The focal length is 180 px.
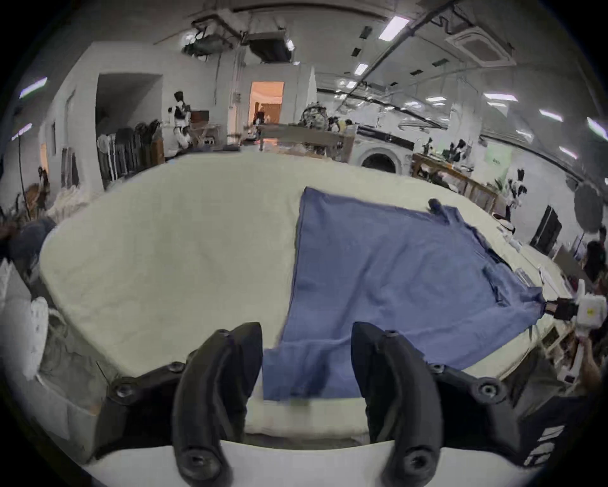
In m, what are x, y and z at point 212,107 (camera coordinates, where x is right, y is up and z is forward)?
(-2.972, 4.406, 4.264)

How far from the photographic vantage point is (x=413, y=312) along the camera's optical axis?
0.678ft

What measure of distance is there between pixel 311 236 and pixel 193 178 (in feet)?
1.467

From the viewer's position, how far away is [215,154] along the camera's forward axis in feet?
2.613

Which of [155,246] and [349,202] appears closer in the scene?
[155,246]

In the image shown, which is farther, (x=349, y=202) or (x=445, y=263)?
(x=349, y=202)

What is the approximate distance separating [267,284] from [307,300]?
5.5 centimetres

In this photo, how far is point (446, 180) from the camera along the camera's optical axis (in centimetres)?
337.7

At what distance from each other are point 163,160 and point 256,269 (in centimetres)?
511.8

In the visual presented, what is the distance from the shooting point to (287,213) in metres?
0.362

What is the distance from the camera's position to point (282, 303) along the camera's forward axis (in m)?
0.206

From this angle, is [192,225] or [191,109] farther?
[191,109]

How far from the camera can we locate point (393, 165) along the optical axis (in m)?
1.467

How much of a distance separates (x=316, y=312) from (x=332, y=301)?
0.027 m

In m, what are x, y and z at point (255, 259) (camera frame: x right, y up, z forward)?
(-0.071, -0.022, 0.252)

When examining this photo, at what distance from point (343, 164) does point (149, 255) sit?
3.360 ft

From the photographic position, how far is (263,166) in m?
0.655

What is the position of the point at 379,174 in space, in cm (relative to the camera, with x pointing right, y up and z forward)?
(42.6, 39.6, 92.0)

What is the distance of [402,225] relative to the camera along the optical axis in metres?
0.397

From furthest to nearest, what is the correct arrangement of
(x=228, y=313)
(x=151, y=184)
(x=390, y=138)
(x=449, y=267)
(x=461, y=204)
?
1. (x=390, y=138)
2. (x=461, y=204)
3. (x=151, y=184)
4. (x=449, y=267)
5. (x=228, y=313)

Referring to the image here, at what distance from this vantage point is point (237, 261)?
24.5 cm

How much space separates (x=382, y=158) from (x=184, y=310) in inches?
69.19

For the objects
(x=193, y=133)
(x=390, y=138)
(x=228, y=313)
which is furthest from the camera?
(x=193, y=133)
